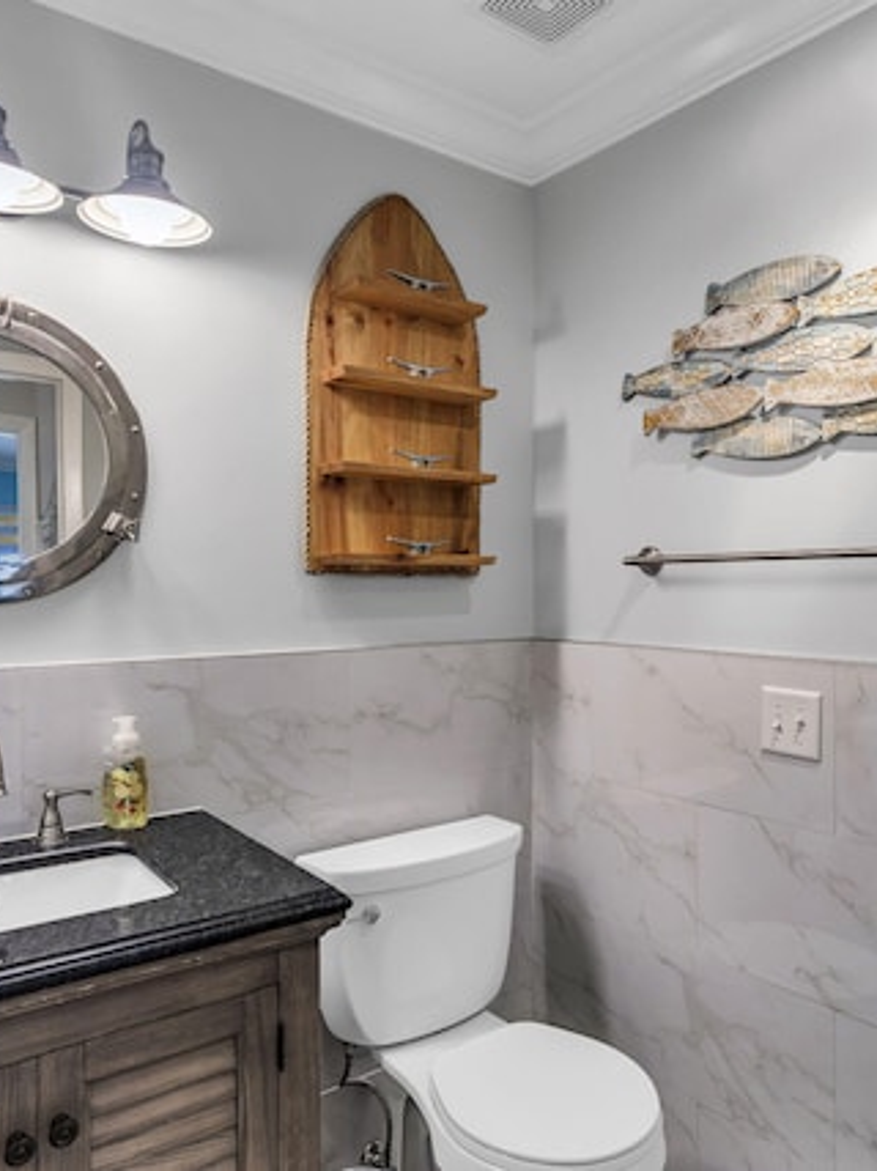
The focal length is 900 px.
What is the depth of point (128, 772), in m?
1.63
